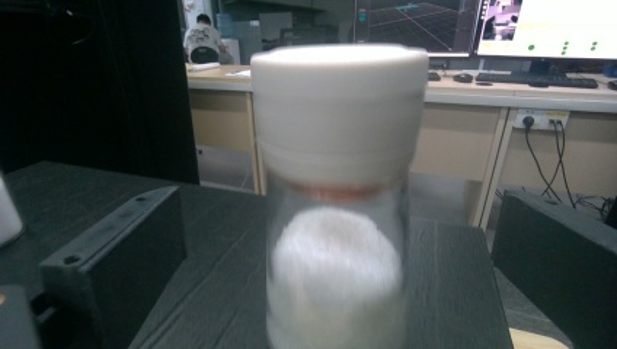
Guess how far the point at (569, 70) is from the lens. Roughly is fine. 140 centimeters
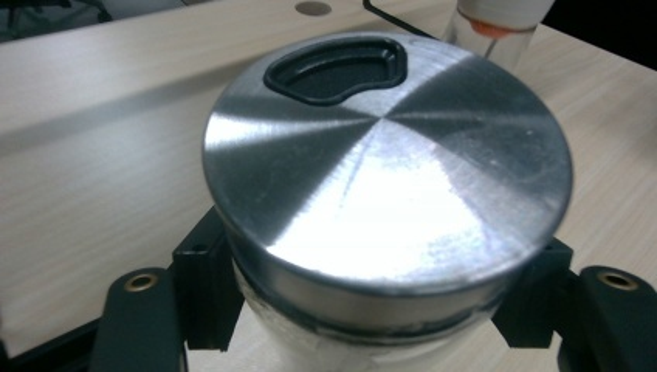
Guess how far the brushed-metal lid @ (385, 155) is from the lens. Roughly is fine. 6 centimeters
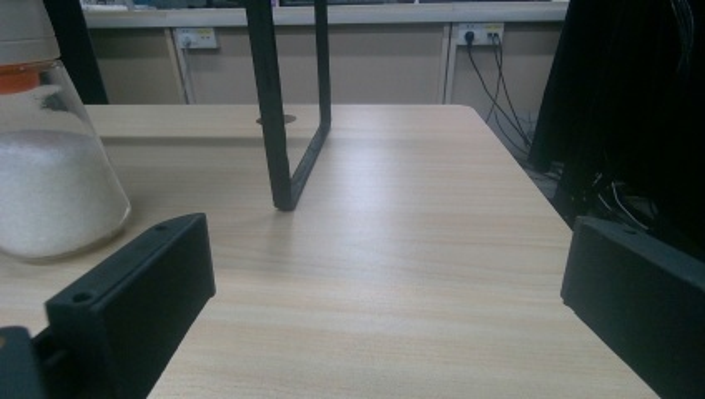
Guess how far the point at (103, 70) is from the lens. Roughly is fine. 160 centimeters
